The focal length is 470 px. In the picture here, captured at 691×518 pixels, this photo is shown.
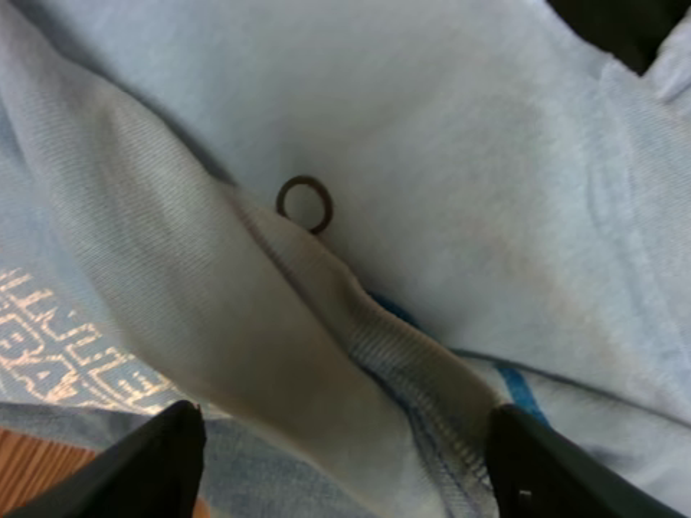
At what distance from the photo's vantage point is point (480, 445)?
0.102m

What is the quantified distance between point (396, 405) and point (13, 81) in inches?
4.24

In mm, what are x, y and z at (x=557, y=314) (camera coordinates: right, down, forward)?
(60, 16, 131)

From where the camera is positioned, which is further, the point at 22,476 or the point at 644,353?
the point at 22,476

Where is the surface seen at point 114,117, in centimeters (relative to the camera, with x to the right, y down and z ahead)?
(-5.1, -3.2, 10.3)

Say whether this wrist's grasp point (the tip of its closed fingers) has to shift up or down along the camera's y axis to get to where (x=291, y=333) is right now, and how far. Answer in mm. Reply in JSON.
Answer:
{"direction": "up", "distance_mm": 18}

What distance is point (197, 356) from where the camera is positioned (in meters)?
0.101

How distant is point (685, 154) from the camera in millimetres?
131

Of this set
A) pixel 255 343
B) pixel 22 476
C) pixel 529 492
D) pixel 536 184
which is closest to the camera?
pixel 529 492

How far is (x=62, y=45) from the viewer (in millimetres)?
111

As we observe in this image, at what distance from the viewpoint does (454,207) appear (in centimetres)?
12.4

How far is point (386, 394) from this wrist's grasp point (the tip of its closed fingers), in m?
0.018

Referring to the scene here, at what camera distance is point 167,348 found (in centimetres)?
10.0

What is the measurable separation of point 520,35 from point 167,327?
4.74 inches

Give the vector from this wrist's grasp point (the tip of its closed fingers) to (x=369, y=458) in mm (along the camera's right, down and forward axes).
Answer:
(6, 11, 12)

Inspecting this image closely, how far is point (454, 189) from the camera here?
0.406 feet

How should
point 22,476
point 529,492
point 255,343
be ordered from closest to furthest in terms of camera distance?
point 529,492, point 255,343, point 22,476

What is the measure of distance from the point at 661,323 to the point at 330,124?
0.362 ft

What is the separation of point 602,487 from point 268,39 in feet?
0.363

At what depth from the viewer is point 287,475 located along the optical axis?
14.4 centimetres

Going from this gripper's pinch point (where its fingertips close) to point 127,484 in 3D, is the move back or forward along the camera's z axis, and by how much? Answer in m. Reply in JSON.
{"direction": "back", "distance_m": 0.030}

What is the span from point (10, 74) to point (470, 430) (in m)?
0.123

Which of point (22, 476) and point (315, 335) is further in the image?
point (22, 476)

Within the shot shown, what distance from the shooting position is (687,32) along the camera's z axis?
0.146m

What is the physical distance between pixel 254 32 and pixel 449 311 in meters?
0.087

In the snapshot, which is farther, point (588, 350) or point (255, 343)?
point (588, 350)

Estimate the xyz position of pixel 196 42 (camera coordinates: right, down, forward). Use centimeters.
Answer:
(-3.6, -5.2, 11.1)
